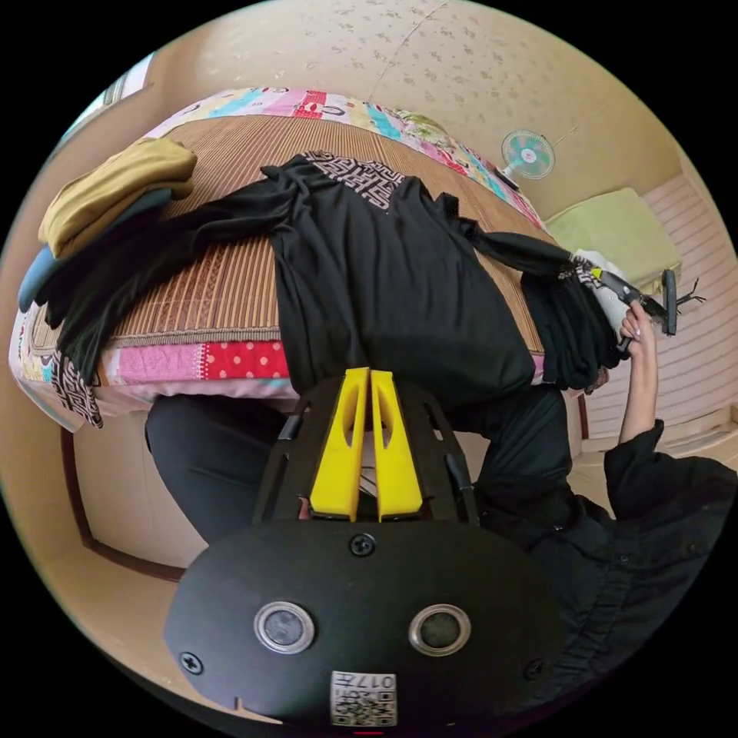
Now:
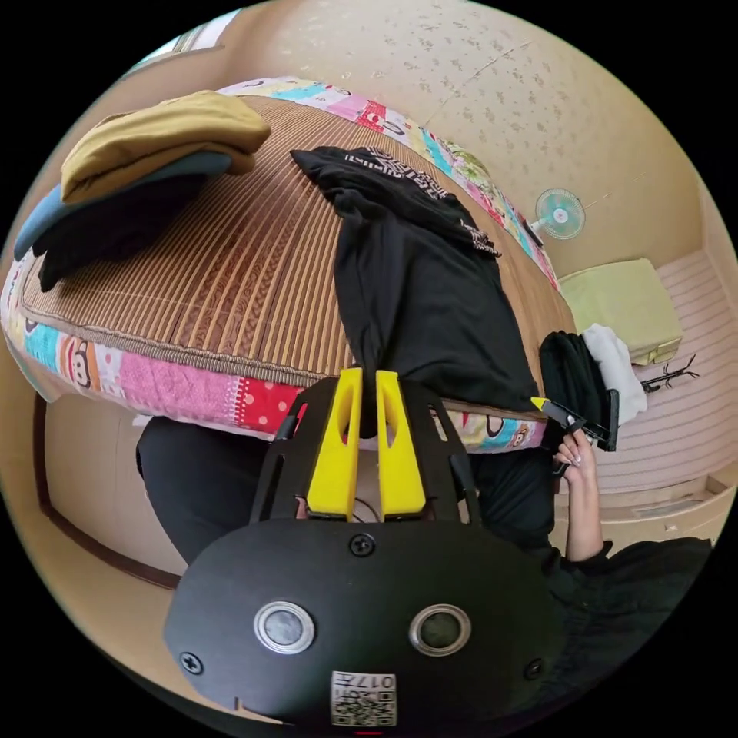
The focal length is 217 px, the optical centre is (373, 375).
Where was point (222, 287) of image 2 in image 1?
[184, 284]
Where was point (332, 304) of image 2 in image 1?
[270, 273]
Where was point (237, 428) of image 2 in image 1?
[208, 387]
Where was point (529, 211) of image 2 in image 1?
[497, 157]
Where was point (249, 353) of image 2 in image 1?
[206, 324]
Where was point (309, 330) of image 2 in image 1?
[251, 296]
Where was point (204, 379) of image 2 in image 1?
[177, 351]
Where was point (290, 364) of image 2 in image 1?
[238, 324]
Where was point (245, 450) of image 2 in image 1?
[222, 409]
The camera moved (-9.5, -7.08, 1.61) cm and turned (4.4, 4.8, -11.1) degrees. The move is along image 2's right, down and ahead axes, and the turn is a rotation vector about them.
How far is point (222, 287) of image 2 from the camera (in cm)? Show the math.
Same point in image 1: (184, 284)
Lens distortion: too large to triangulate
Depth by eye ≈ 20.3 cm
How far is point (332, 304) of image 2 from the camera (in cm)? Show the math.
Same point in image 1: (270, 273)
Lens distortion: too large to triangulate
Depth by eye ≈ 26.4 cm
